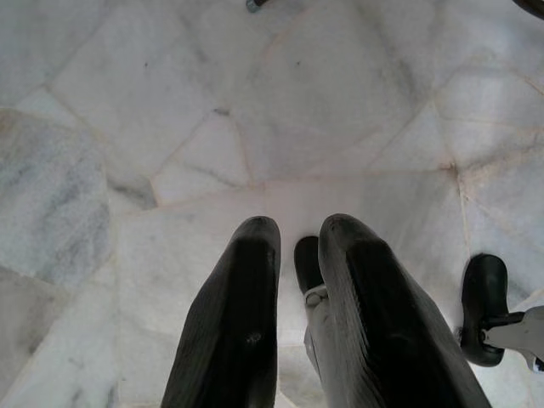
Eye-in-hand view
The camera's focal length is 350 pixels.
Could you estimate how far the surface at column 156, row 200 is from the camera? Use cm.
71.1 cm
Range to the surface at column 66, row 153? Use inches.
29.1 in
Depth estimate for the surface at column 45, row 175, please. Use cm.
73.9 cm
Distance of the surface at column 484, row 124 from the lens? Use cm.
66.5 cm
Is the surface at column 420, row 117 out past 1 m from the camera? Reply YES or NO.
NO
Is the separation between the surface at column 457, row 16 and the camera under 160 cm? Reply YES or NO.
YES
